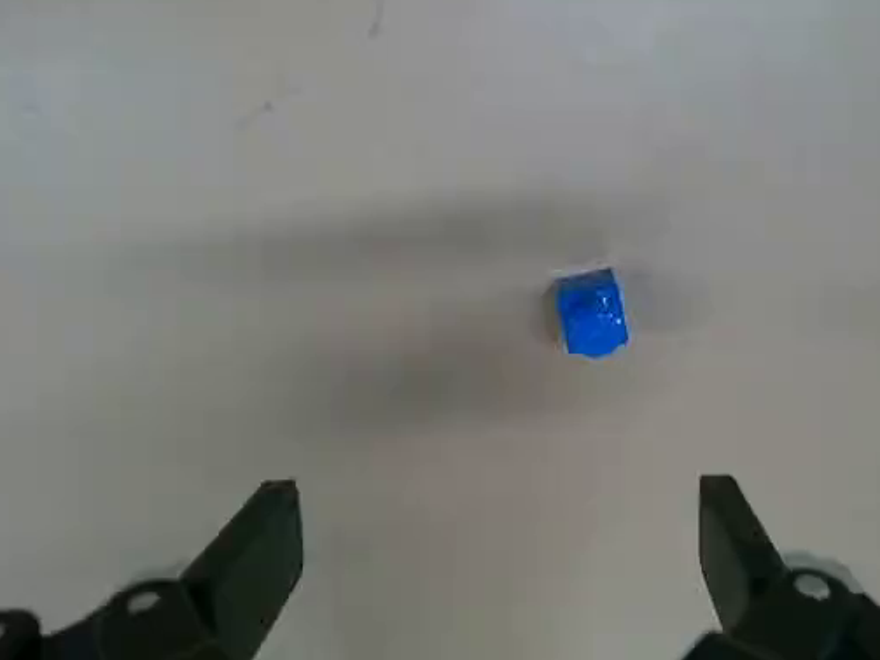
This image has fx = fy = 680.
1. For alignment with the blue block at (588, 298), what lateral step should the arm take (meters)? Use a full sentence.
The off-center distance of the blue block at (588, 298) from the gripper centerline is 0.030m right.
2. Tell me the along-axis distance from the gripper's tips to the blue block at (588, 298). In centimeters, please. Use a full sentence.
Only counting the approach direction, the blue block at (588, 298) is forward of the fingertip plane by 18.3cm.
